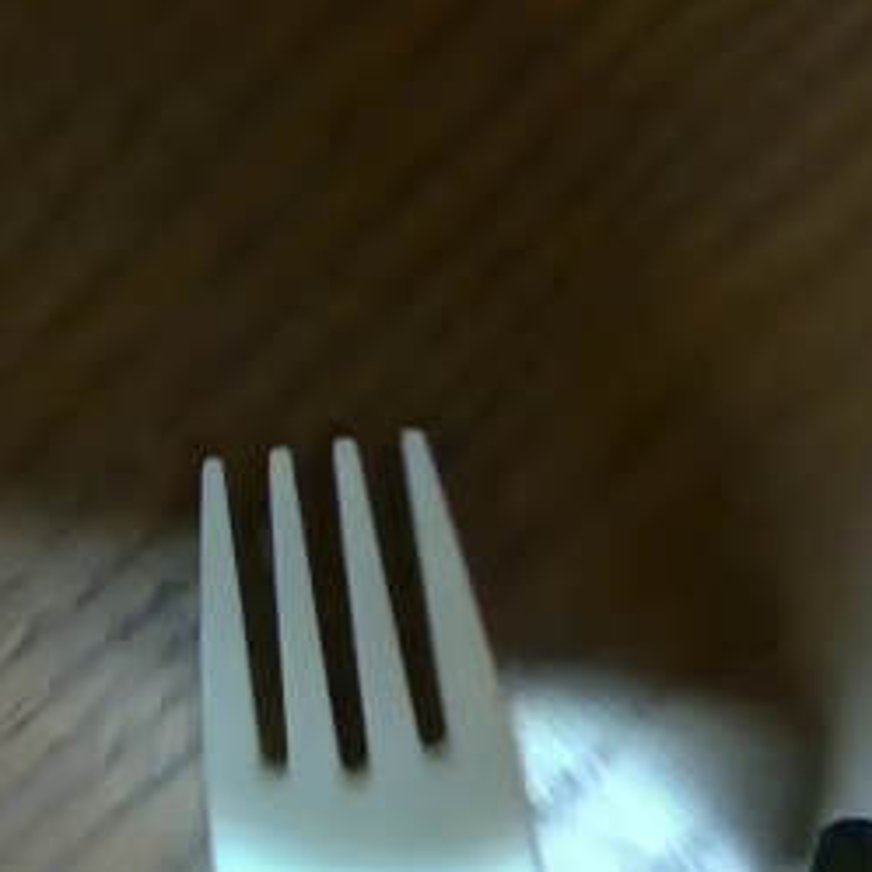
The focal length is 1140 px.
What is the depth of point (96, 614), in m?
0.094
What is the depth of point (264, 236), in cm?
8.3
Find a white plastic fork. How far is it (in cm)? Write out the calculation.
Location: (372, 859)
Endpoints: (209, 808), (517, 762)
Apparent span = √((517 - 209)² + (808 - 762)²) = 311 px
Real span ≈ 2.4 cm
Depth = focal length · real span / apparent span = 1140 · 2.4 / 311 = 8.8 cm
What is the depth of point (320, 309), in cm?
8.4
